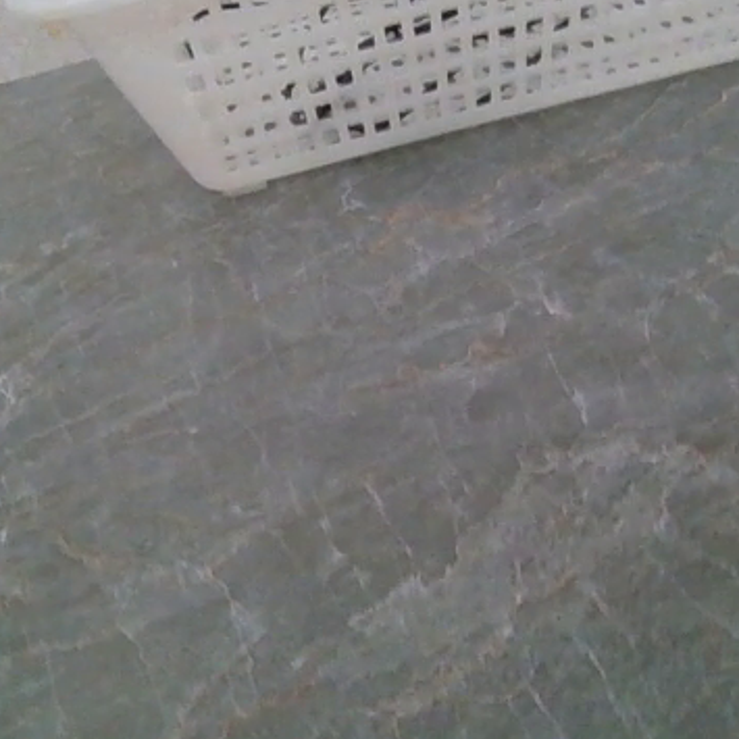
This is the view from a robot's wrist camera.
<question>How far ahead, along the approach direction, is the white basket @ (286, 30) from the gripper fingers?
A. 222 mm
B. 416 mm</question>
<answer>A</answer>
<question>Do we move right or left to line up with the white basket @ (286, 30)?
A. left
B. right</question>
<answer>A</answer>
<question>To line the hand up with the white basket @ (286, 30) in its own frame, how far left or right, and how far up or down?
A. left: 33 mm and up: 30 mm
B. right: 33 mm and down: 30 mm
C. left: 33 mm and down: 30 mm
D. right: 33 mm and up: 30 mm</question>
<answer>A</answer>
